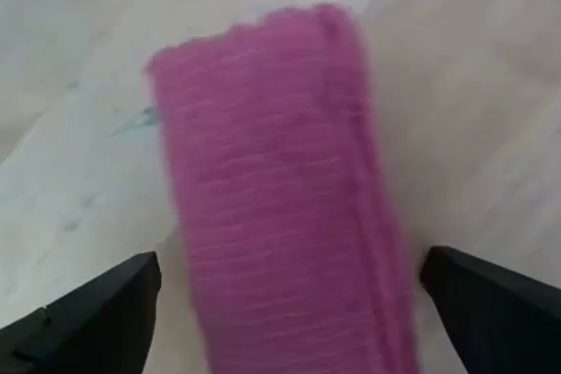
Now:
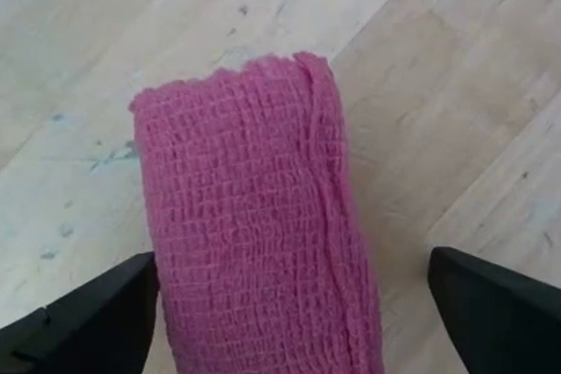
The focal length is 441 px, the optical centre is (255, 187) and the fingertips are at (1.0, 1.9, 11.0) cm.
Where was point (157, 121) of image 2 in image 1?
[175, 80]
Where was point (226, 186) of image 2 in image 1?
[247, 144]
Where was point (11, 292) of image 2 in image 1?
[33, 265]
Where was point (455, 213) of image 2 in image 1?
[489, 171]
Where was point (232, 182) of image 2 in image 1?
[252, 140]
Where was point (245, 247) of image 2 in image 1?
[269, 207]
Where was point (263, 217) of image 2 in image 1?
[286, 175]
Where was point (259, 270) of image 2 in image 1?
[283, 230]
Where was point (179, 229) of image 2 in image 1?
[200, 191]
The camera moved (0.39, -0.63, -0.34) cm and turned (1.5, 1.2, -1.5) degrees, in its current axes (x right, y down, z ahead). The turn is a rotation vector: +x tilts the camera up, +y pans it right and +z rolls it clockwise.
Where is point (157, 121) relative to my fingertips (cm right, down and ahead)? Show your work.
Same point in image 1: (175, 80)
Lens distortion: small
With the camera's turn undone = (175, 80) rotated by (-1.5, -1.2, 1.5) degrees = (169, 90)
Disparity in y = 90 - 121 = -31 px
Pixels from centre = 90 - 187 = -97 px
Depth = (focal length * move down - pixels from centre * move ahead) / disparity = (441 * (-0.63) - (-97) * (-0.34)) / (-31) = (-277.83 - 32.98) / (-31) = -310.81 / (-31) = 10.0 cm
Right of the camera = (x - centre x) * depth / focal length = (157 - 255) * 10.0 / 441 = -2.2 cm
Down from the camera = (y - centre y) * depth / focal length = (121 - 187) * 10.0 / 441 = -1.5 cm
From the fingertips = (right, down, depth) - fingertips = (-2.2, -1.5, 10.0) - (1.0, 1.9, 11.0) = (-3.2, -3.4, -1.0) cm
Would the fingertips close on that exact spot? no
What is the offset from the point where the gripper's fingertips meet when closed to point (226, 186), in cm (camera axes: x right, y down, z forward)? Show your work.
Same point in image 1: (247, 144)
Lens distortion: small
With the camera's turn undone = (247, 144) rotated by (-1.5, -1.2, 1.5) degrees = (239, 155)
Disparity in y = 155 - 186 = -31 px
Pixels from centre = 155 - 187 = -32 px
Depth = (focal length * move down - pixels from centre * move ahead) / disparity = (441 * (-0.63) - (-32) * (-0.34)) / (-31) = (-277.83 - 10.88) / (-31) = -288.71 / (-31) = 9.3 cm
Right of the camera = (x - centre x) * depth / focal length = (226 - 255) * 9.3 / 441 = -0.6 cm
Down from the camera = (y - centre y) * depth / focal length = (186 - 187) * 9.3 / 441 = 0.0 cm
From the fingertips = (right, down, depth) - fingertips = (-0.6, 0.0, 9.3) - (1.0, 1.9, 11.0) = (-1.6, -1.9, -1.7) cm
Would the fingertips close on that exact spot? no
